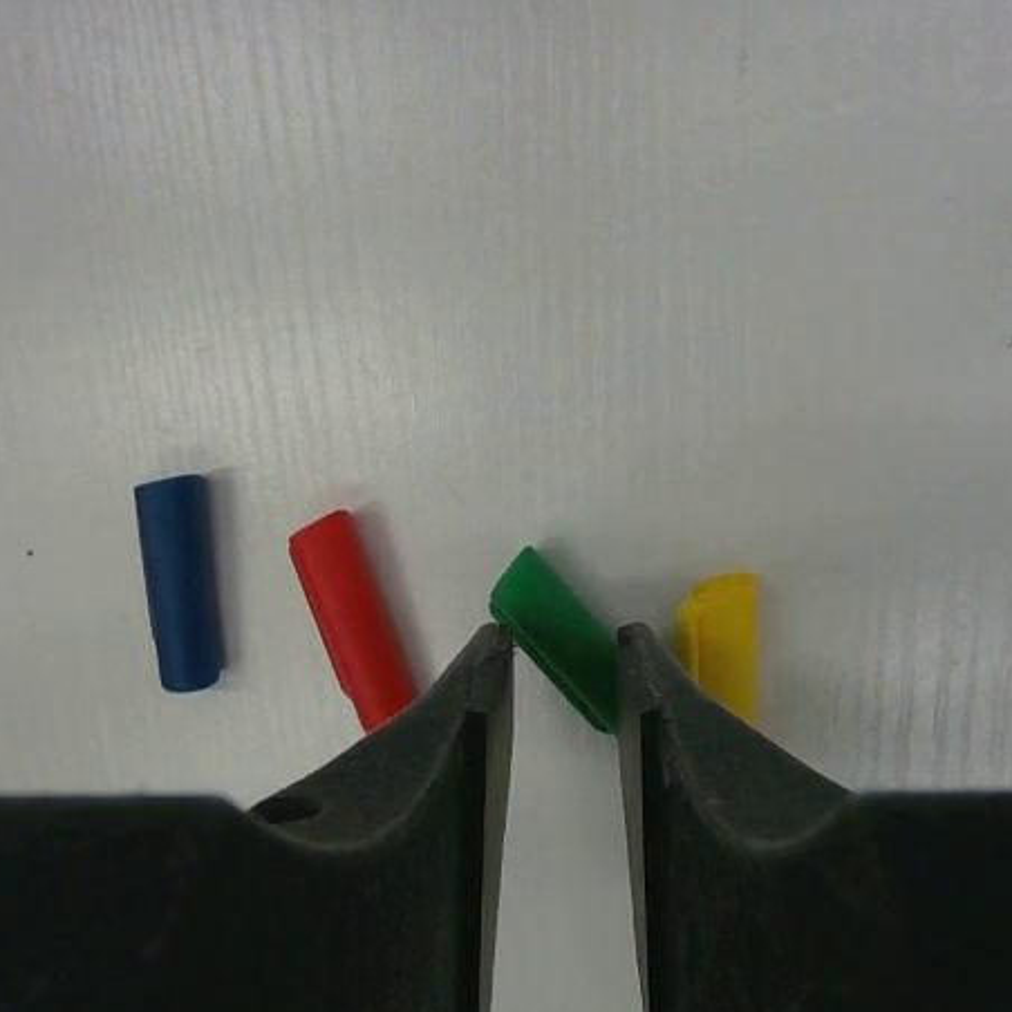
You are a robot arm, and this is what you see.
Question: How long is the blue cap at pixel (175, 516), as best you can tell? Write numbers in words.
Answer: Four centimetres.

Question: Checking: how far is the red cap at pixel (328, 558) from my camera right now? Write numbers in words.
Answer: Sixteen centimetres.

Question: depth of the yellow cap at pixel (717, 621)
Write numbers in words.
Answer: Fifteen centimetres.

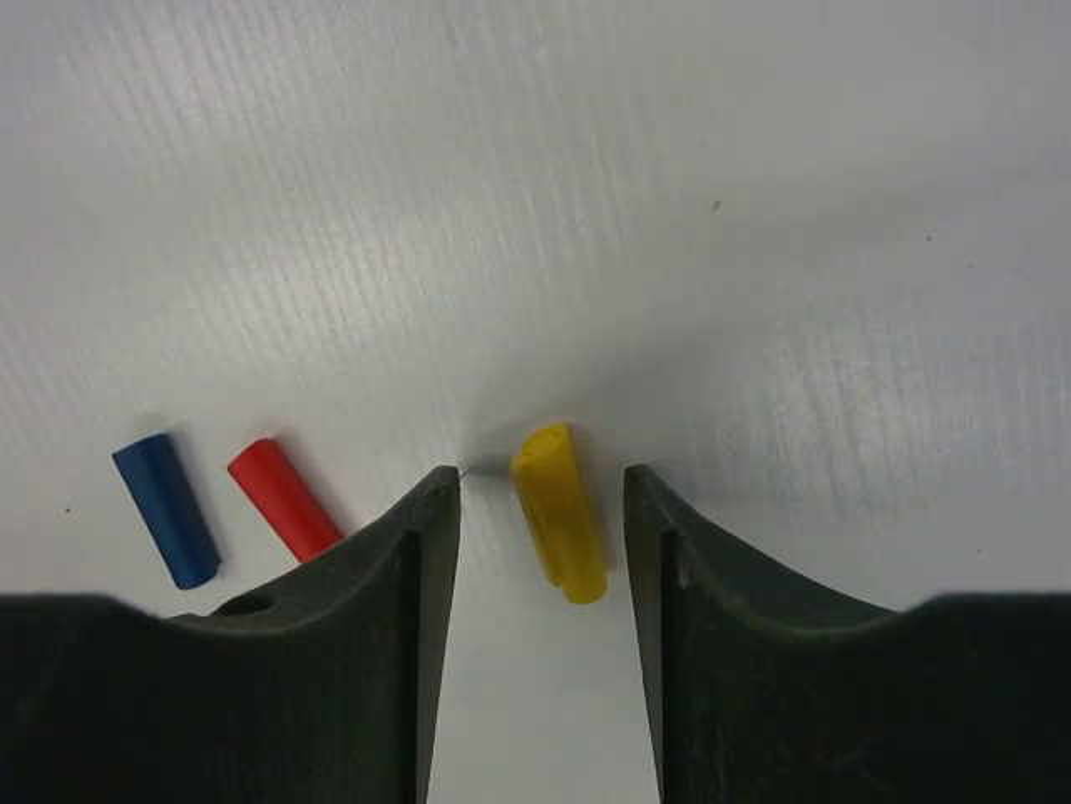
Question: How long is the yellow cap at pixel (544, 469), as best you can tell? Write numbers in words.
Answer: Four centimetres.

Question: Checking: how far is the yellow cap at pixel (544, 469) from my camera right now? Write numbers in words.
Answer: Fifteen centimetres.

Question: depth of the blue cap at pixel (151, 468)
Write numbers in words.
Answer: Sixteen centimetres.

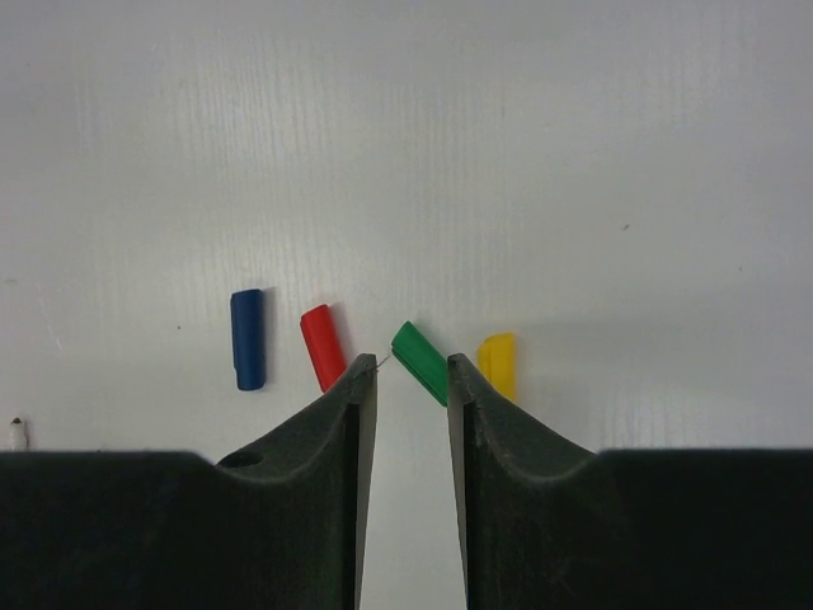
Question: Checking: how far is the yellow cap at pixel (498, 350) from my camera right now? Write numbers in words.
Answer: Eighteen centimetres.

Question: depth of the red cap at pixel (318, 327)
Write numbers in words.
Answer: Nineteen centimetres.

